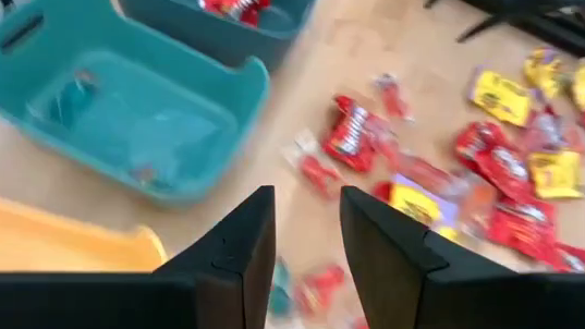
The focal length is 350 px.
### If the camera pans steadily, which direction, right or left, keeps the red packet at (583, 262) in view the longest?
right

### Starting from the centre of the picture, which direction leads toward the teal bin at (113, 94), left or right?
left

### Between the red packet at (583, 262) and the image centre, which has the smaller pixel x-coordinate, the centre or the object?
the centre

